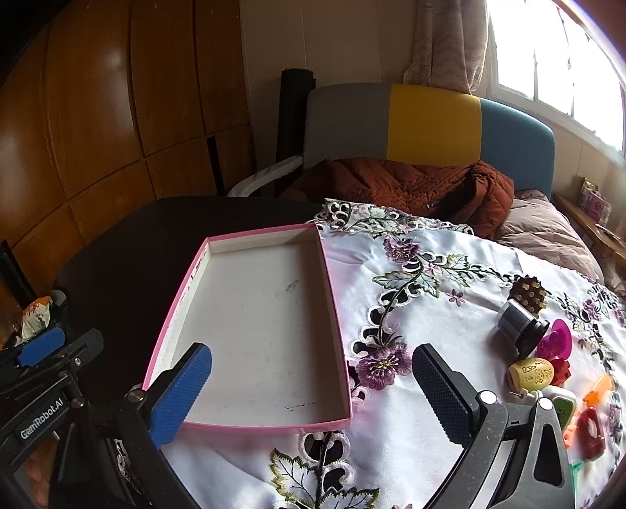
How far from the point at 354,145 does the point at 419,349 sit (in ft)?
3.17

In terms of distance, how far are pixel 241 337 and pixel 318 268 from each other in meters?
0.14

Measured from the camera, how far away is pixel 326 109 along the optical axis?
0.87 meters

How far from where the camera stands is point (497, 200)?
19.92 inches

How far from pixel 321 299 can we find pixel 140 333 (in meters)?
0.25

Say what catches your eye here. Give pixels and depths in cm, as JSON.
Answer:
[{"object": "embroidered cloth", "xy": [423, 274], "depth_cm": 31.5}]

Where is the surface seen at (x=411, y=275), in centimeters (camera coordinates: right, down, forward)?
(13.9, 0.2, 31.5)

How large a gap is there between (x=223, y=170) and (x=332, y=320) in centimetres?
125.6

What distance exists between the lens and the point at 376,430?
16.4cm

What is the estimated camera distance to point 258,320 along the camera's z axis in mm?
268

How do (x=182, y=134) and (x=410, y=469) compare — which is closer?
(x=410, y=469)

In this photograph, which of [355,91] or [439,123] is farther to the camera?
[355,91]

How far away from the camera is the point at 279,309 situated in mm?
279

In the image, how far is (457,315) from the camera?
0.25m

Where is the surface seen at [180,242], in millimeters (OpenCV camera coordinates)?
(-275, -65, 448)

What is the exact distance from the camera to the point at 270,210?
51.9cm

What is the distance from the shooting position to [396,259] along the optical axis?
0.35 metres

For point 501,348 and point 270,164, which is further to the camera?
point 270,164
